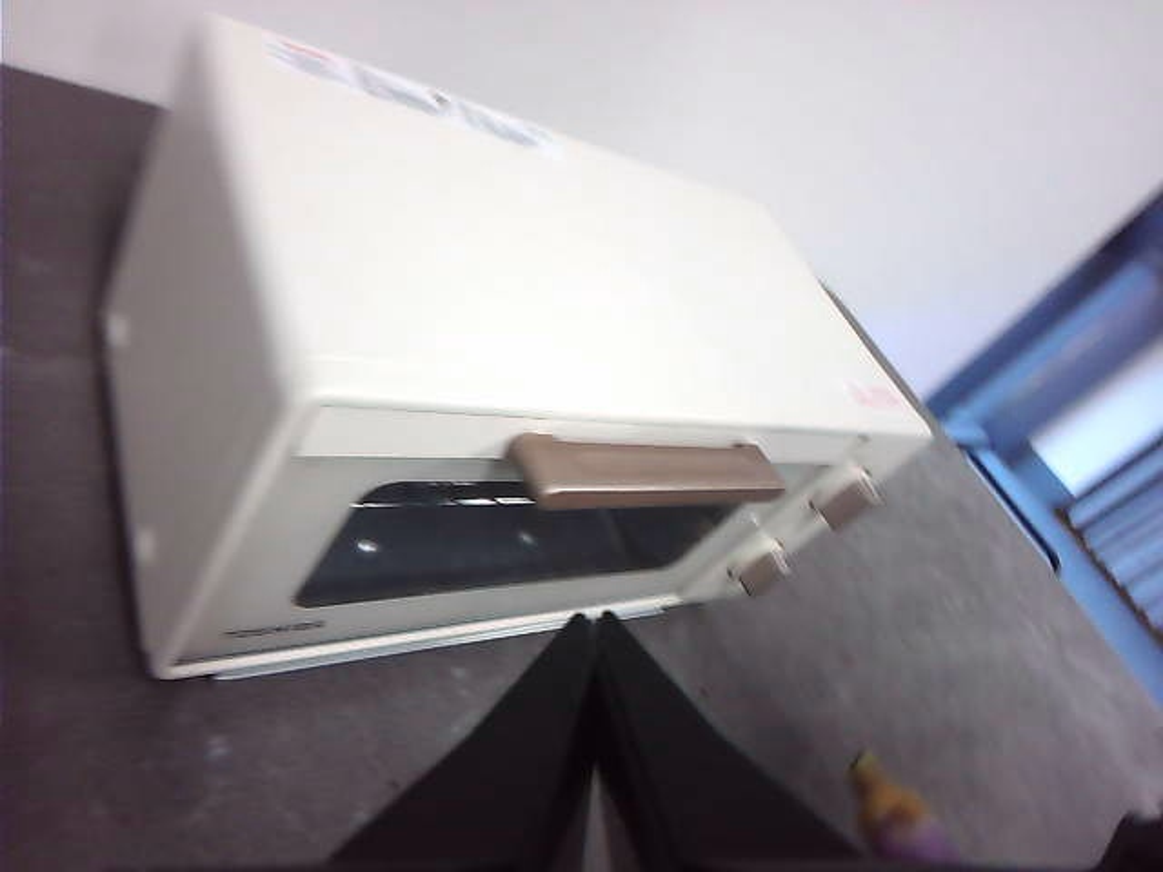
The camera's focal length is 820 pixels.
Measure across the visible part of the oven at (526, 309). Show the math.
Actual size ≈ 39.7 cm
Edge pixels: (109, 361), (810, 274)
Apparent size = √((810 - 109)² + (361 - 274)²) = 706 px
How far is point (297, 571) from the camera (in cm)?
31.3
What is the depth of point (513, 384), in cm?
28.3
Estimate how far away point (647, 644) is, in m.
0.534
